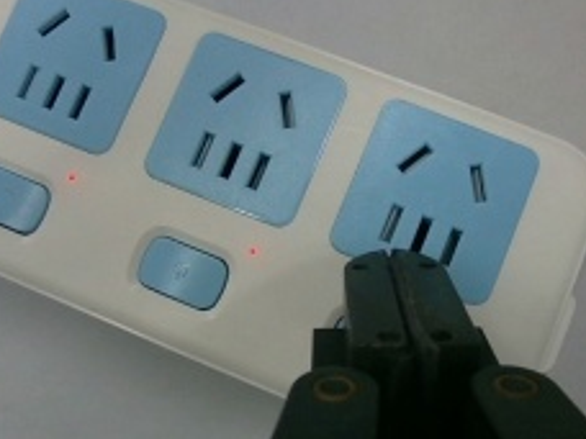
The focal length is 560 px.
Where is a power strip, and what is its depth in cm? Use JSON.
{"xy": [183, 170], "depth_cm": 11.6}
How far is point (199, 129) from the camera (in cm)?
11.7
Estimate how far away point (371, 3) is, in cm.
15.1
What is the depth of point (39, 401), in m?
0.14
